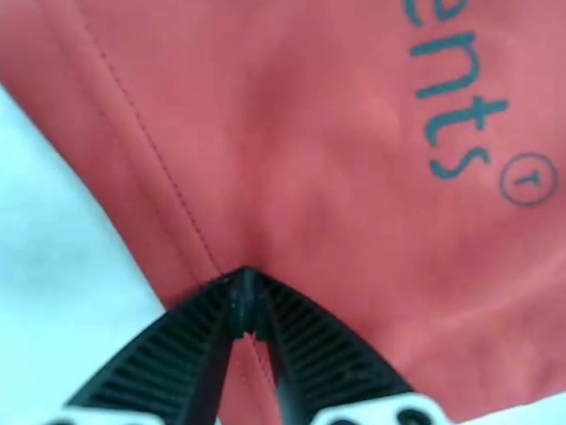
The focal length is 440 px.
Which of the two, the point at (272, 212) or the point at (18, 34), is further from the camera? Tell me briefly. Probably the point at (272, 212).
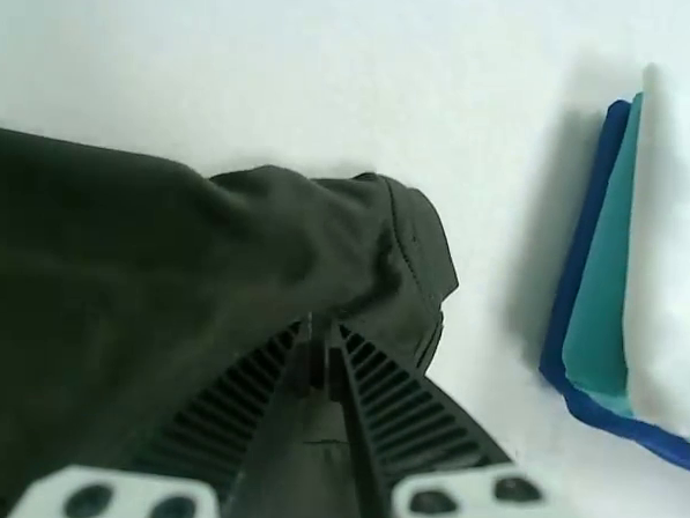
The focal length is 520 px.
Which of the two, the point at (357, 341) or the point at (53, 22), is further from the camera? Tell me briefly. Probably the point at (53, 22).
